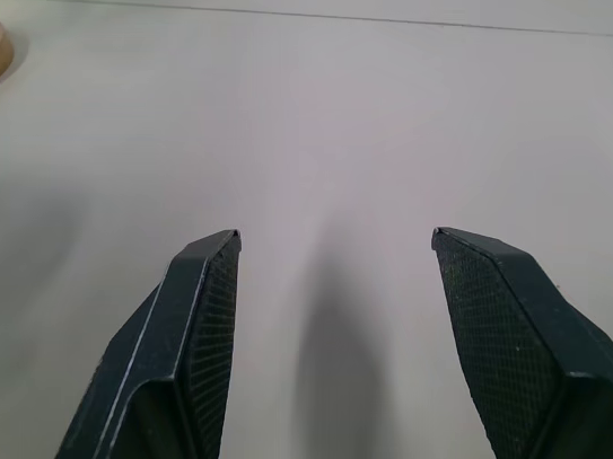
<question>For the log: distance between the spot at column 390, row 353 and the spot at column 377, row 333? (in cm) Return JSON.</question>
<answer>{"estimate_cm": 0.7}</answer>
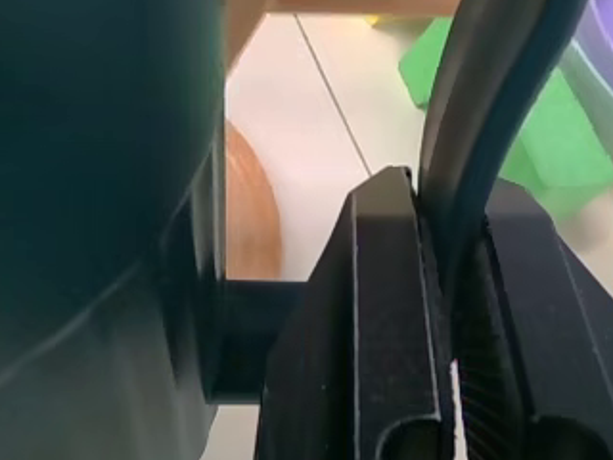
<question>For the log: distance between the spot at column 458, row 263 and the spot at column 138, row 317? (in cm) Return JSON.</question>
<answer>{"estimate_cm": 3.2}</answer>
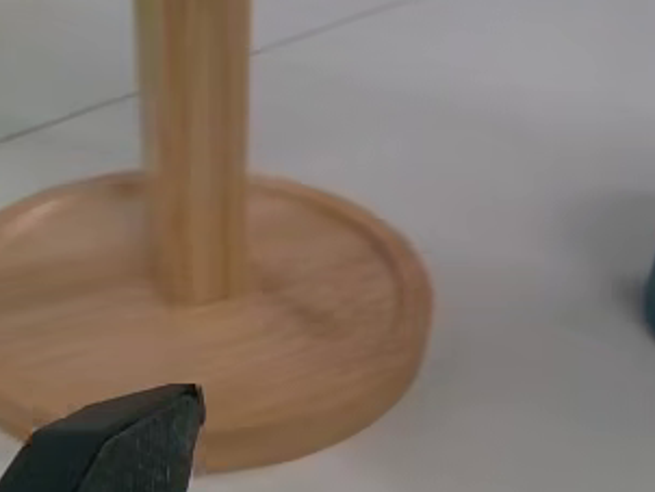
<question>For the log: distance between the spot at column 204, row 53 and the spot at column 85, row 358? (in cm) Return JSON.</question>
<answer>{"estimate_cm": 7.5}</answer>
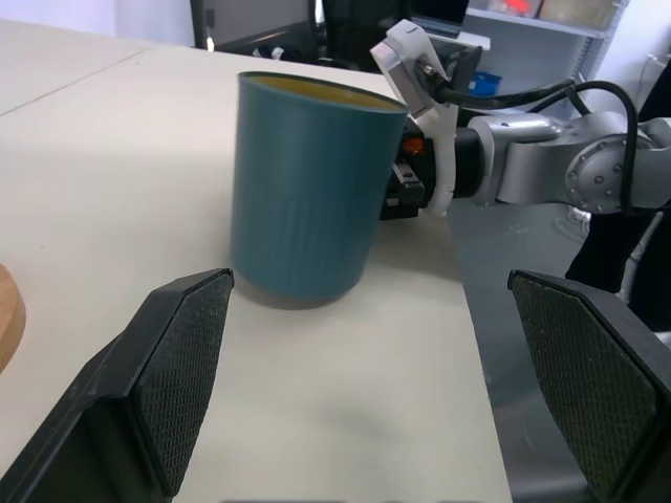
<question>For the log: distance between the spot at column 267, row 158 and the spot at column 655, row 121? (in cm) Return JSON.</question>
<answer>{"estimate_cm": 25.8}</answer>
